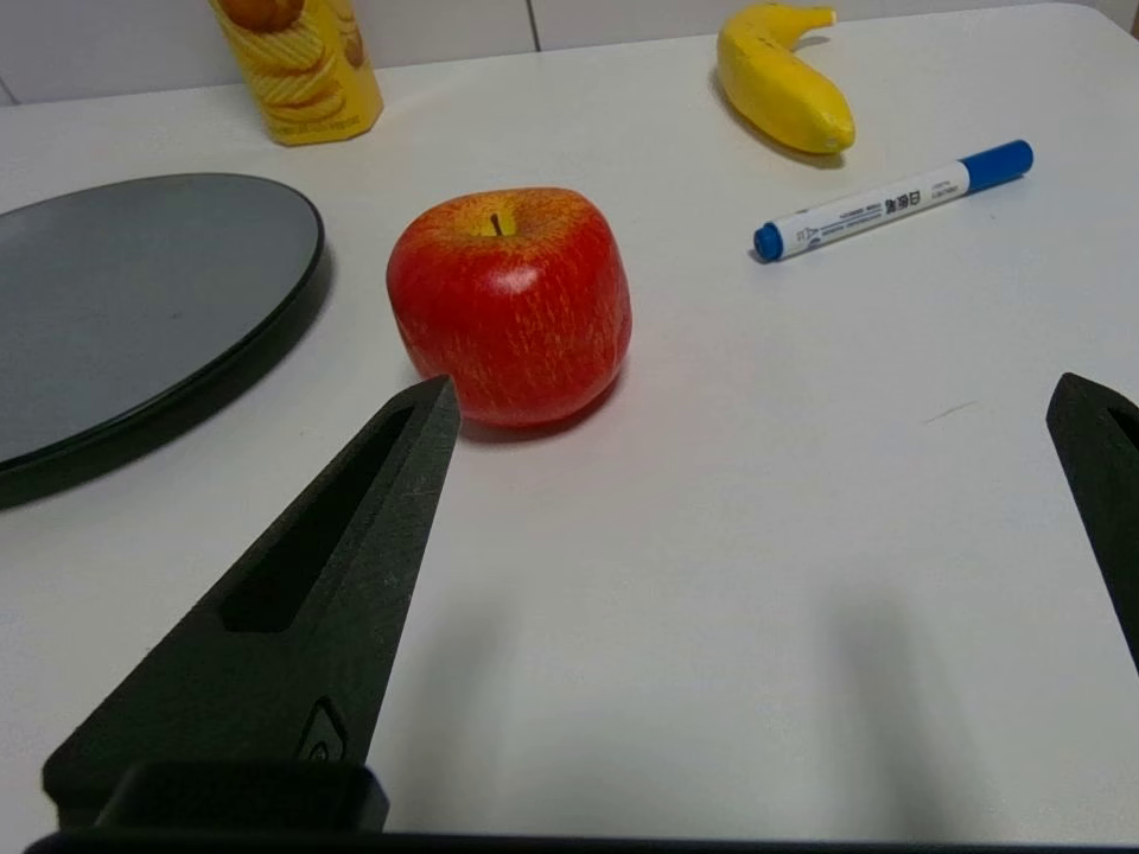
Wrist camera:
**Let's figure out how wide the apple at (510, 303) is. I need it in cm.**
7.2 cm

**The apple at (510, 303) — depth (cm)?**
22.4 cm

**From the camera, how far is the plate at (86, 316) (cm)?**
31.8 cm

